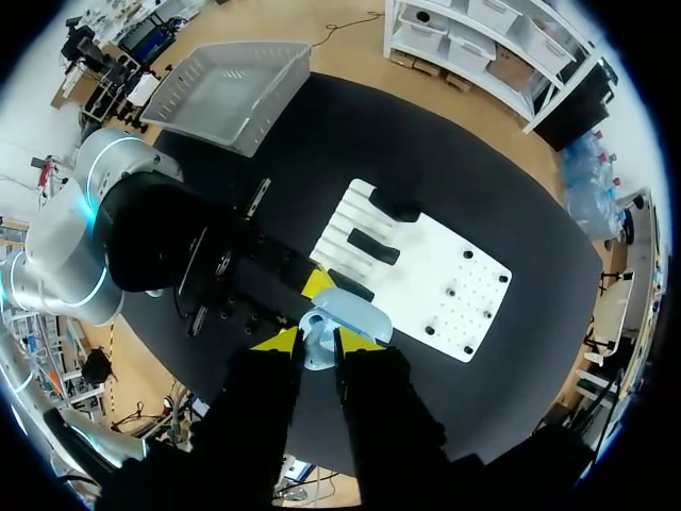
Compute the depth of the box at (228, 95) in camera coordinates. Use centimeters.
37 cm.

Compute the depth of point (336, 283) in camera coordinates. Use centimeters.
28 cm.

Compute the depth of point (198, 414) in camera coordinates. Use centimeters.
70 cm.

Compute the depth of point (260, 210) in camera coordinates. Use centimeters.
33 cm.

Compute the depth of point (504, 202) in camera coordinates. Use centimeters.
28 cm.

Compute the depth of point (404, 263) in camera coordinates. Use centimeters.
29 cm.

